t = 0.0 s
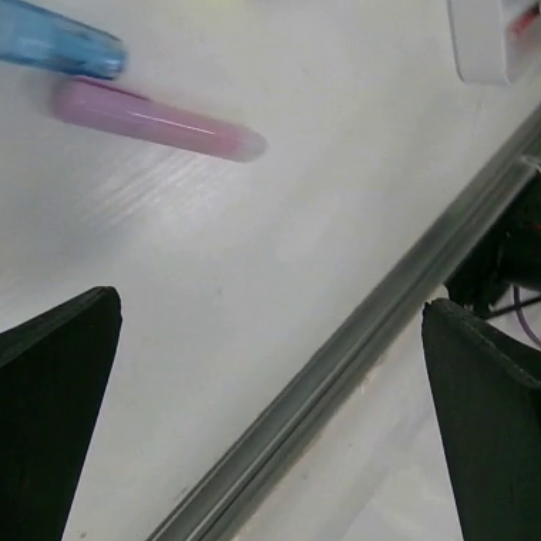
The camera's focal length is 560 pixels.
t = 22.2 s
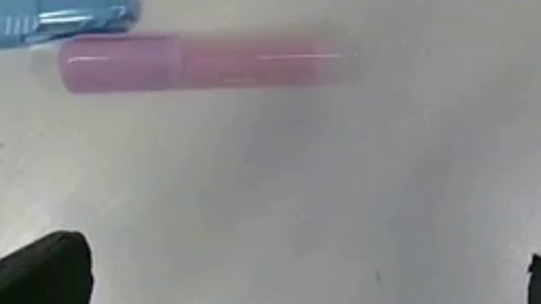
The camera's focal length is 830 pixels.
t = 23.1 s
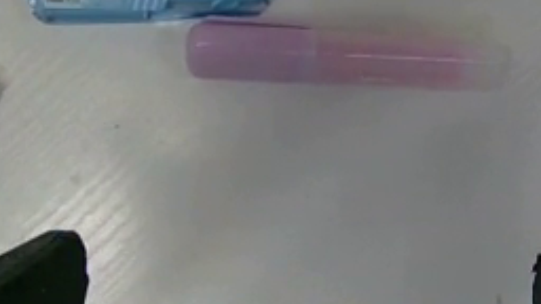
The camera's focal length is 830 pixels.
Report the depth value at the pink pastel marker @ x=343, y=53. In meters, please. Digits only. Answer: 0.299
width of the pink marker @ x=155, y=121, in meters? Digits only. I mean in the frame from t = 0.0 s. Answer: 0.020
